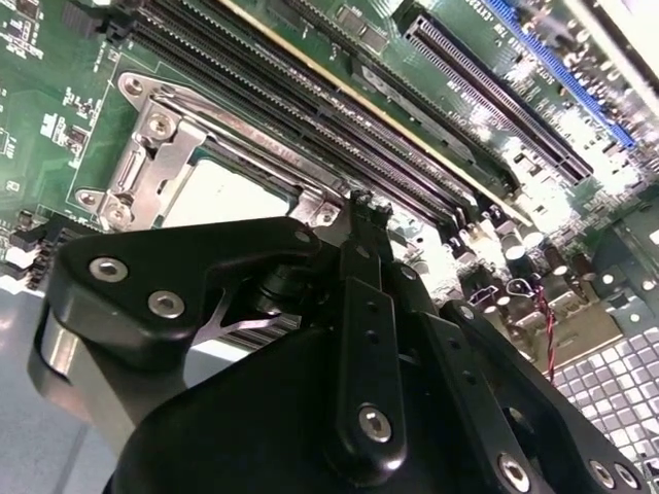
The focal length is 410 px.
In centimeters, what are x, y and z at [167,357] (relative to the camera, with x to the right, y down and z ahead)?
(-2.8, 2.0, 7.2)

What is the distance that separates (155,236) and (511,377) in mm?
91

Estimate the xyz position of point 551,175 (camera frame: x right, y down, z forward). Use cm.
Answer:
(8.8, -2.7, 16.0)

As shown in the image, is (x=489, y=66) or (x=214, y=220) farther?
(x=214, y=220)

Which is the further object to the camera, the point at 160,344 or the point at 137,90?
the point at 137,90

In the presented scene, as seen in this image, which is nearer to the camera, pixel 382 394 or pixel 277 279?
pixel 382 394

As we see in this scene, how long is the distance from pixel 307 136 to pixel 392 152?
31 millimetres

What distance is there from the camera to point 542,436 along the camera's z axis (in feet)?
0.289

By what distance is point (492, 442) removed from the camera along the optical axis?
2.71 inches

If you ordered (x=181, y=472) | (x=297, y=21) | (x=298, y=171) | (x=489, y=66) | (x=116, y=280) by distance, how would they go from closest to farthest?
(x=181, y=472)
(x=116, y=280)
(x=297, y=21)
(x=489, y=66)
(x=298, y=171)

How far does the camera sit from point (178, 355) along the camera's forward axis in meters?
0.073

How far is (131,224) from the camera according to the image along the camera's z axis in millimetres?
164

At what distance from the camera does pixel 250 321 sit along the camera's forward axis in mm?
107

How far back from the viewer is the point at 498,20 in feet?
0.398

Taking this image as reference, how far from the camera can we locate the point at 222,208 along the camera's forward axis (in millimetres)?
158

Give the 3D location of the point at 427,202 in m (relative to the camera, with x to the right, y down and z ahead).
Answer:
(0.041, -0.017, 0.167)

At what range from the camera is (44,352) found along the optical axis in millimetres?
77

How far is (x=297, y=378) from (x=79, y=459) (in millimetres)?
143

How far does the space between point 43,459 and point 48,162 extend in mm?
115

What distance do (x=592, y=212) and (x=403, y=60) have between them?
0.110 meters

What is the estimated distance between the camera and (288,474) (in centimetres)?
5.9

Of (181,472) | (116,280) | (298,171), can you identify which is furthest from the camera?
(298,171)

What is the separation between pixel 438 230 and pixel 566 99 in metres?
0.065
